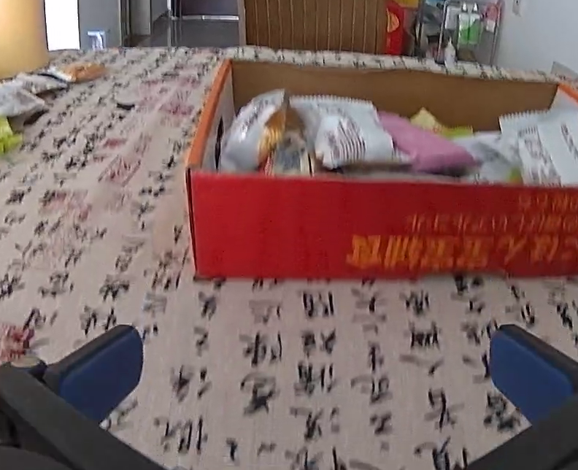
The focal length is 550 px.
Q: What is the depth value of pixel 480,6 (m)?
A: The depth is 2.156m.
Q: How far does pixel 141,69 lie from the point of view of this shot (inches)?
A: I'd say 26.3in.
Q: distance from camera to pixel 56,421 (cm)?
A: Estimated at 7.5cm.
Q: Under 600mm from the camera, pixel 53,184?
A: yes
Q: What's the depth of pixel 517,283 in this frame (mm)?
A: About 316mm.
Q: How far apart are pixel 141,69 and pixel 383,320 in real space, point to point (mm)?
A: That's roughly 520mm.
